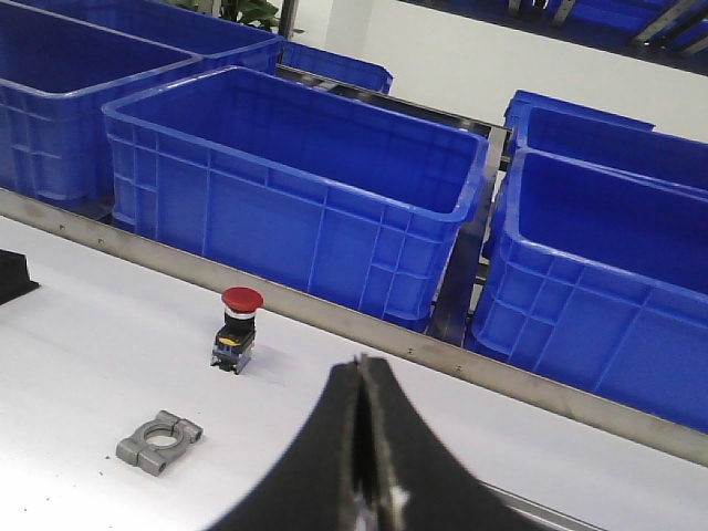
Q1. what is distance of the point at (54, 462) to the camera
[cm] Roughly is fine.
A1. Approximately 39 centimeters.

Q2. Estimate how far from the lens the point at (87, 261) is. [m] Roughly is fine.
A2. It's 0.66 meters away.

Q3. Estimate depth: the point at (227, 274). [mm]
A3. 655 millimeters.

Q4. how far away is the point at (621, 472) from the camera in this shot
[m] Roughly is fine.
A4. The depth is 0.53 meters.

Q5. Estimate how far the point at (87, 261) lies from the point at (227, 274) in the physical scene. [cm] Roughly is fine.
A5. Somewhere around 17 centimeters.

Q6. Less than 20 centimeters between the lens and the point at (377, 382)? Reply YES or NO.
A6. YES

